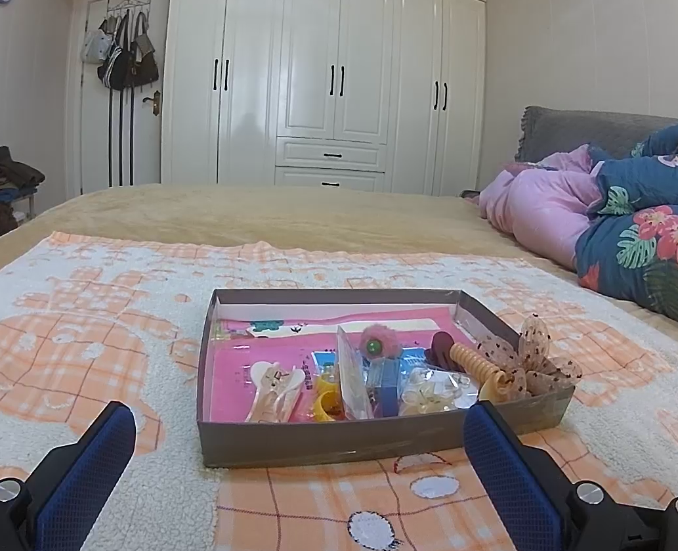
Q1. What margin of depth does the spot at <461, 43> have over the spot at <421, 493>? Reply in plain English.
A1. That's about 247.4 centimetres.

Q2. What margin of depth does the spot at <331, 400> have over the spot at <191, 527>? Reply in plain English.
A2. That's about 12.4 centimetres.

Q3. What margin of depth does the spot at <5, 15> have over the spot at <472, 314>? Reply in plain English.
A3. That's about 97.8 centimetres.

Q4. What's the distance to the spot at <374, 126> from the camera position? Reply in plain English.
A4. Maybe 278.7 centimetres.

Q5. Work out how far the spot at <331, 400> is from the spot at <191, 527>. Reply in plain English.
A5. Roughly 14.9 centimetres in a straight line.

